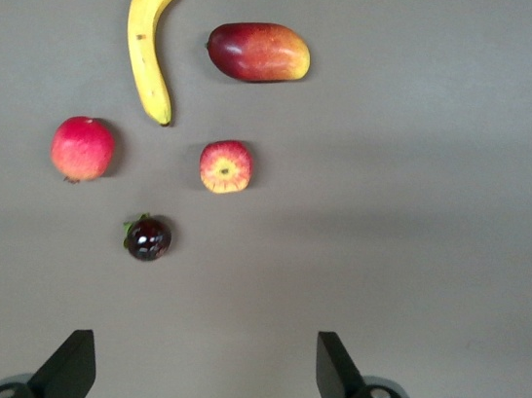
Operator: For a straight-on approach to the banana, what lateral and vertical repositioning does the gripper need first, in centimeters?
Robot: 8.5 to the left, 22.5 up
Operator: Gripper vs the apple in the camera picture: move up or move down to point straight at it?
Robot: up
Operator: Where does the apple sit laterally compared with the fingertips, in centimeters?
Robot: 0.8 to the right
